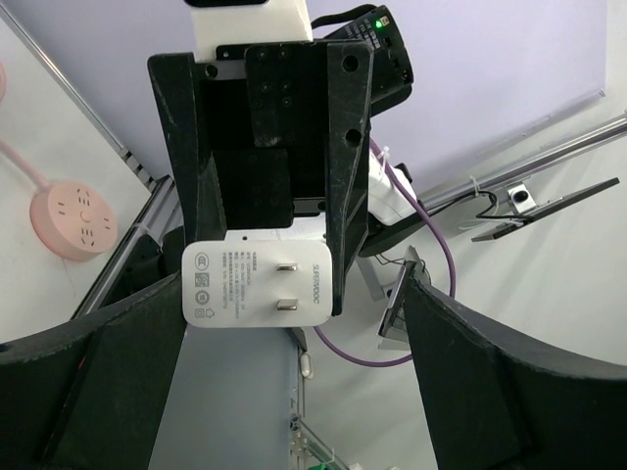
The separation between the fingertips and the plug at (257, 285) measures 19 millimeters.
